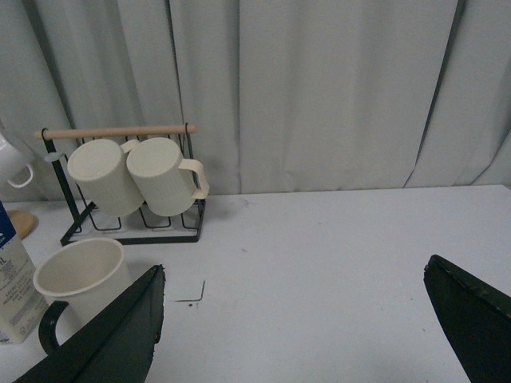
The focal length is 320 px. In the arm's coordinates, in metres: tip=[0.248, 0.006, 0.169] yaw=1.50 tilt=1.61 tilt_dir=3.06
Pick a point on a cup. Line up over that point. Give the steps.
Cup: at (81, 279)
Spot straight below the gripper: below the image
Gap right in the image ≈ -0.239 m
Gap up in the image ≈ 0.231 m
Image right, in the arm's axes = (cos(yaw), sin(yaw)) = (cos(1.50), sin(1.50)) = (0.071, 0.997)
Image up, in the arm's axes = (-sin(yaw), cos(yaw)) = (-0.997, 0.071)
Move = gap right × image right + gap up × image up = -0.239 × (0.071, 0.997) + 0.231 × (-0.997, 0.071) = (-0.247, -0.222) m
Goal = tip + move = (0.248, 0.006) + (-0.247, -0.222) = (0.001, -0.216) m
Distance to move = √((-0.247)² + (-0.222)²) = 0.332 m
Lined up before the move (within 0.02 m)? 0.332 ≥ 0.02, so no
